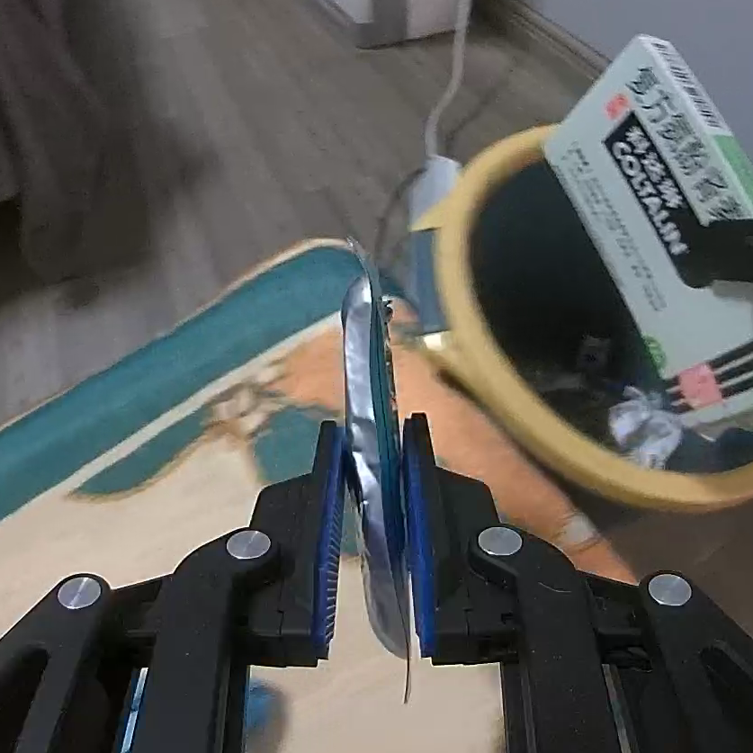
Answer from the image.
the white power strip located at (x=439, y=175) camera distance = 61.0 centimetres.
